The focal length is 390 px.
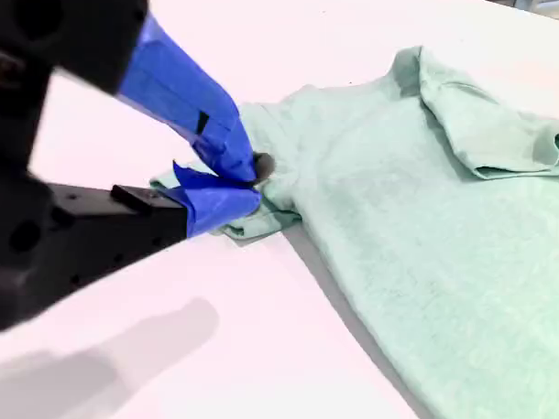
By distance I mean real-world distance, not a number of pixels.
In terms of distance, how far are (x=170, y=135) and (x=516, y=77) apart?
29.6 centimetres

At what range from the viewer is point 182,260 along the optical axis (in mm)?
167

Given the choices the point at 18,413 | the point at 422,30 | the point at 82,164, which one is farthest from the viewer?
the point at 422,30

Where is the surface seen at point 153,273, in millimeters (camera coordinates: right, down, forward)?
(-50, 28, 162)

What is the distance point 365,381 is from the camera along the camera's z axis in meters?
0.127

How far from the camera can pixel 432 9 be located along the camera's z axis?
1.796ft

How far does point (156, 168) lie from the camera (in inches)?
8.81

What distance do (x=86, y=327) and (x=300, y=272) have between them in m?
0.079

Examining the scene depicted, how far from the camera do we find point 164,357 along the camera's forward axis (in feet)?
0.441

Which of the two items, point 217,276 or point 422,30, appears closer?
point 217,276

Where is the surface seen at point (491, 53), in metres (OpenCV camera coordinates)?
(0.213, -0.173, 0.391)

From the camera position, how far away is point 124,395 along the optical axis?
125 millimetres

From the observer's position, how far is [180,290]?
0.155 m

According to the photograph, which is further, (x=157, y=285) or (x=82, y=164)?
(x=82, y=164)

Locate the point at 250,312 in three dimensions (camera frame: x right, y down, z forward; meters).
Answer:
(-0.010, 0.042, 0.147)

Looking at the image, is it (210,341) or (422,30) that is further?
(422,30)

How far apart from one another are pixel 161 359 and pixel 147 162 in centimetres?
13.2

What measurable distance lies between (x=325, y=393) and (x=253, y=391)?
2.2 centimetres

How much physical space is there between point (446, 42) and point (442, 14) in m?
0.143

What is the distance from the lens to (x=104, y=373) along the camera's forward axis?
0.130 m

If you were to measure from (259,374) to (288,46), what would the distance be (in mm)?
373

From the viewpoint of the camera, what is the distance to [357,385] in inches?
4.96

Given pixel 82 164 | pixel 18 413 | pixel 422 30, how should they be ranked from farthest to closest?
1. pixel 422 30
2. pixel 82 164
3. pixel 18 413
